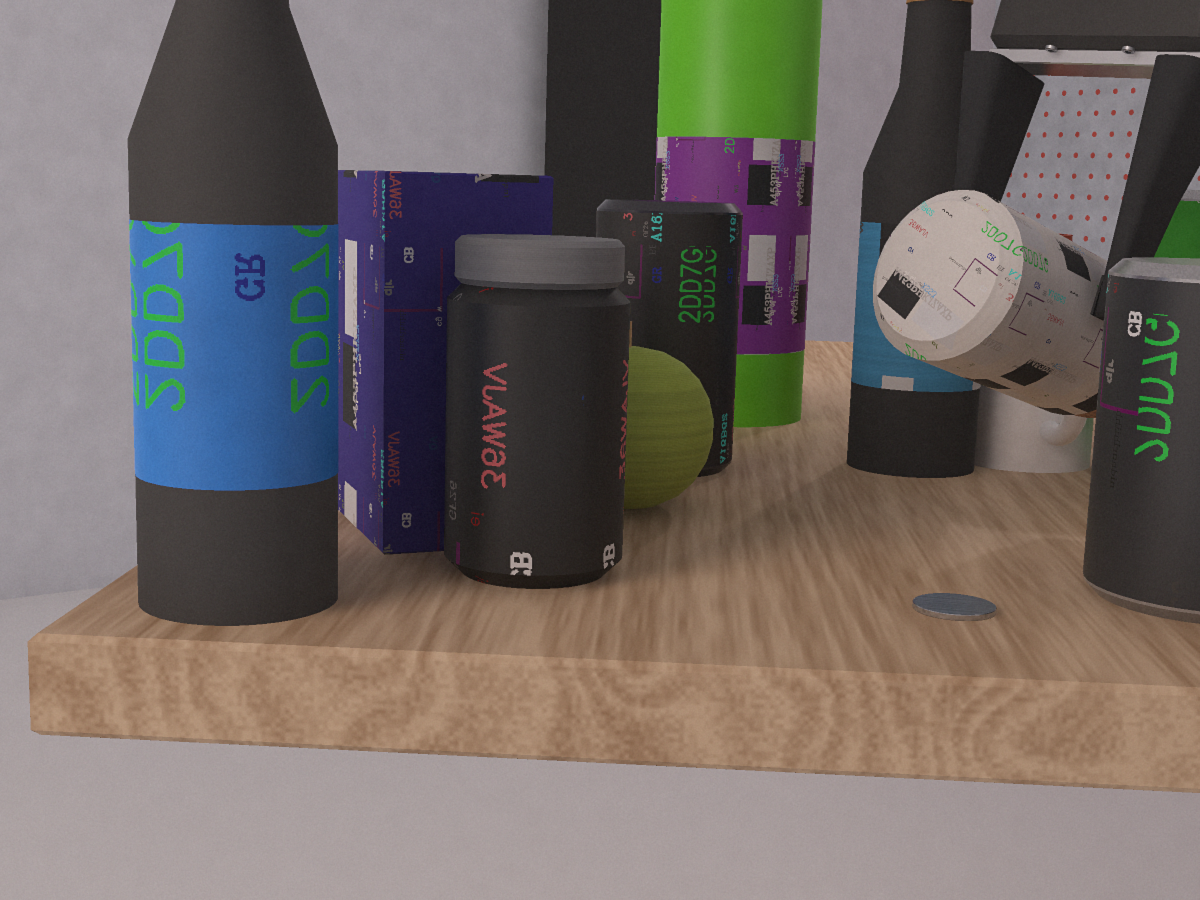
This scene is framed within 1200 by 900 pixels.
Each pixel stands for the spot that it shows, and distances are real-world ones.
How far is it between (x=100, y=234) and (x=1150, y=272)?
9.223ft

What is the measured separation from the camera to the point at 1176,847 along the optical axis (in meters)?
2.025

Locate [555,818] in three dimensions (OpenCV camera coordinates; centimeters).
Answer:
(-5.9, 49.2, 205.9)

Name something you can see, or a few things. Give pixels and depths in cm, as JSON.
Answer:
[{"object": "coin", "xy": [954, 607], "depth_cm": 48.1}]

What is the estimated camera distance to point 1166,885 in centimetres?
191.2

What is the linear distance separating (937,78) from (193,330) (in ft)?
1.296

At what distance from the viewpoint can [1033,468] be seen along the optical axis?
730 mm

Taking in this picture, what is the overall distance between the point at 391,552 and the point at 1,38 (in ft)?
8.736

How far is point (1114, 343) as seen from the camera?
49.0 centimetres

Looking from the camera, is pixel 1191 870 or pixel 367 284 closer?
pixel 367 284

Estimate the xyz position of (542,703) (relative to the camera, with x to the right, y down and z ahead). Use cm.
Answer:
(-1.6, 7.0, 42.6)

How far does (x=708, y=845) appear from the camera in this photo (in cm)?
198.9

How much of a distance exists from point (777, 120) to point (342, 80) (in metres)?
2.588

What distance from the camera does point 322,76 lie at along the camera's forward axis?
3225mm

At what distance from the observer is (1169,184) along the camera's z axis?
0.569 meters

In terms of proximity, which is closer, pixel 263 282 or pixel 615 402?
pixel 263 282

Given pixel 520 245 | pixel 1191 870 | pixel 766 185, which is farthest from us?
pixel 1191 870

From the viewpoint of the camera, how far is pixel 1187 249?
27.47 inches
